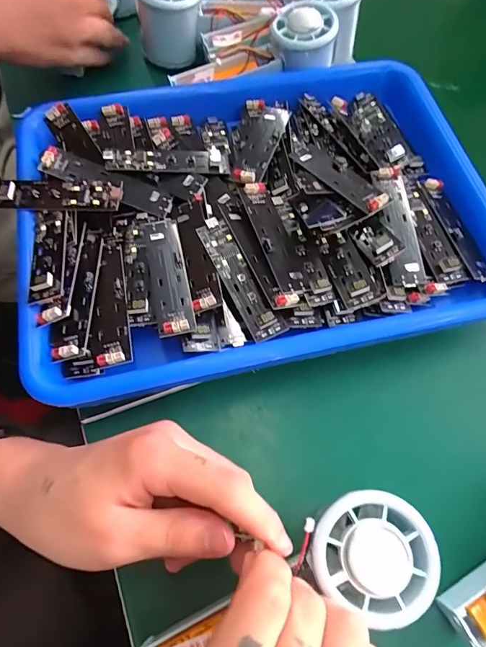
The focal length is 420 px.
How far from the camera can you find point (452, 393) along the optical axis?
284 mm

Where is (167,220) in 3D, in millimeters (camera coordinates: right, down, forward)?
(-55, -75, 309)

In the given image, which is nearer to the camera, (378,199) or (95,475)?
(95,475)

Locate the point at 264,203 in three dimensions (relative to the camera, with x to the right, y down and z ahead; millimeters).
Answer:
(16, -87, 305)

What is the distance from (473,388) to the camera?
28.2 centimetres

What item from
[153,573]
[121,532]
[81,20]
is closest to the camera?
[121,532]

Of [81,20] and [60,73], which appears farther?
[60,73]

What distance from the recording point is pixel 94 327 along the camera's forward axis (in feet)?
0.875

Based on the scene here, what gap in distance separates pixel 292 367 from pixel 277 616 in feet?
0.488

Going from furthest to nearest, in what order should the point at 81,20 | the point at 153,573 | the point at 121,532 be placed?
the point at 81,20
the point at 153,573
the point at 121,532

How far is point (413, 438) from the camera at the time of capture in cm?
27.6

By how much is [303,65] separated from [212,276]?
227 millimetres

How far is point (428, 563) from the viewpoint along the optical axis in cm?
18.7

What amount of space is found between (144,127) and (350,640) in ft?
1.196

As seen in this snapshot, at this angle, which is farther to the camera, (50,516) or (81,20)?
(81,20)

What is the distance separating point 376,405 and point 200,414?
0.119 m

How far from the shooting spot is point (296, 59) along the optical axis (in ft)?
1.224

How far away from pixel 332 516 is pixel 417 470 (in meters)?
0.099

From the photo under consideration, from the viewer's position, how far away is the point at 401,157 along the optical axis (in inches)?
13.37

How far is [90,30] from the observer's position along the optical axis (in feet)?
1.268

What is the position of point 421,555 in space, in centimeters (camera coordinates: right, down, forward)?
(8.3, 10.8, 18.9)

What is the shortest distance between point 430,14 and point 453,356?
1.053m

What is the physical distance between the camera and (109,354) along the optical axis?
24.9cm
